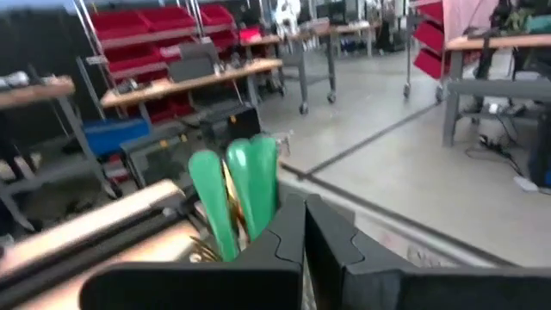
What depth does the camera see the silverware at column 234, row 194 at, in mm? The depth is 177mm.
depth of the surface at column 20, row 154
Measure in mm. I'd estimate 2345mm.
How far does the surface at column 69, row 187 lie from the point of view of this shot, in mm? 2609mm or so.
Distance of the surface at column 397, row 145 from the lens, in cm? Approximately 246.5cm.
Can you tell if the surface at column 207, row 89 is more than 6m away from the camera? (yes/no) No.
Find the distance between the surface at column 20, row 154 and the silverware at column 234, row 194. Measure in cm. Around 305.6cm.
